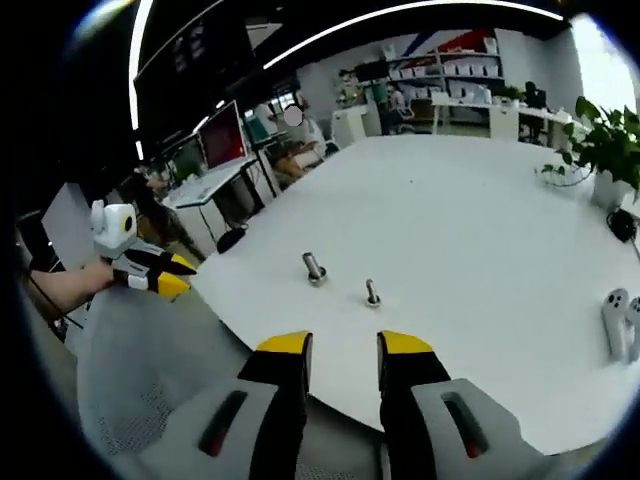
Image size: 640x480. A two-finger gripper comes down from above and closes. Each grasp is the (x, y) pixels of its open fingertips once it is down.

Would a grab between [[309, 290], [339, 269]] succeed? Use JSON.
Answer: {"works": false, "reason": "misses"}

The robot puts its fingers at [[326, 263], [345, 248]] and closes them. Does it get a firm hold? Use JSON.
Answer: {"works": false, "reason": "misses"}

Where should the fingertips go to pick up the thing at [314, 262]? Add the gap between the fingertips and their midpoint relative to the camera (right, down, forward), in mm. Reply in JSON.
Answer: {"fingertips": [[301, 273], [324, 260]], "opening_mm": 47, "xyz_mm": [-38, 46, 381]}

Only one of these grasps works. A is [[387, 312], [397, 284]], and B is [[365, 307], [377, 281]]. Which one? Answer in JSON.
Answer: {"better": "B", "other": "misses"}

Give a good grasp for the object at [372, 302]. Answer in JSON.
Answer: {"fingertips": [[361, 307], [383, 281]]}

